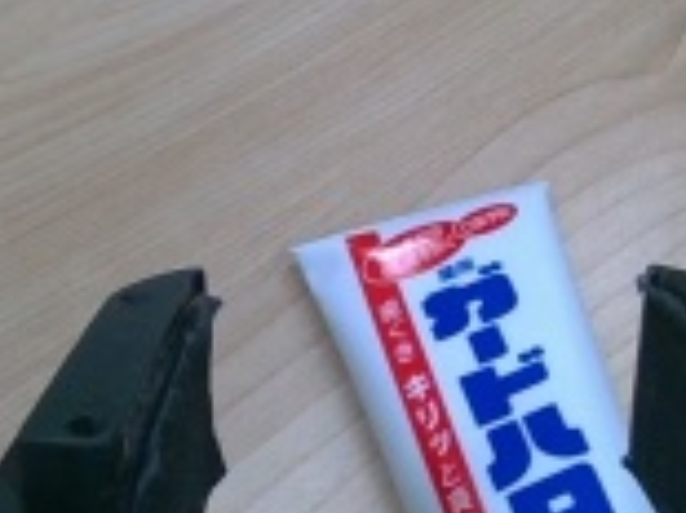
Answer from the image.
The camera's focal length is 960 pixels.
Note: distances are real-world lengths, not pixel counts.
The estimated distance from the spot at pixel (2,59) to the spot at pixel (312,59) is 8.2 cm.
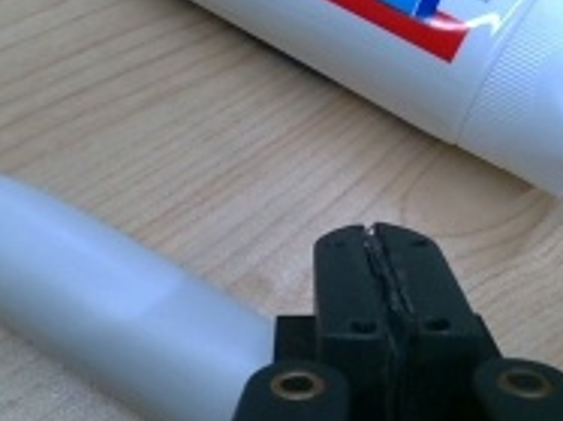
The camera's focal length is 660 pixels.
The estimated distance from the spot at pixel (459,251) to the white electric toothbrush at (25,269) is 8.8 cm.
